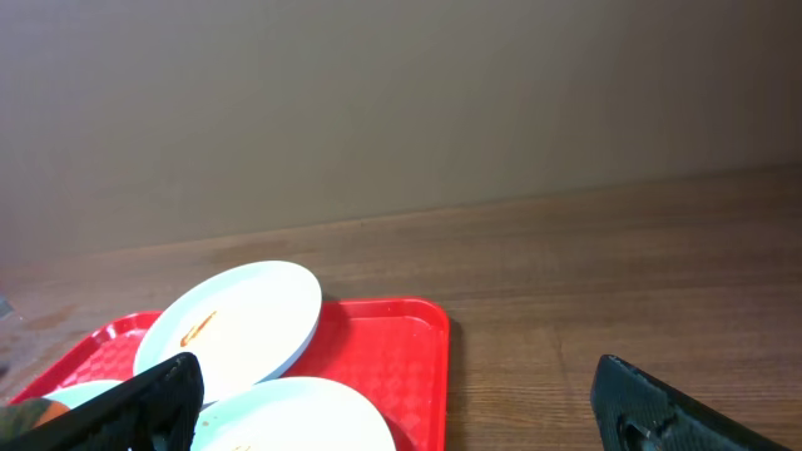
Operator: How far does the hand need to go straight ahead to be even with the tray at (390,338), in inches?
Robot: 8.8 in
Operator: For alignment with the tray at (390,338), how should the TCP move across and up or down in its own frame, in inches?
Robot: left: 0.3 in, down: 7.1 in
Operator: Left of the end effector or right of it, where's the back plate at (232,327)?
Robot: left
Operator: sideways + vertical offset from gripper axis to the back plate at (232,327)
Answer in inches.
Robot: left: 6.8 in, down: 7.9 in
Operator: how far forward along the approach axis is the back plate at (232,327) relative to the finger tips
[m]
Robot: 0.263 m
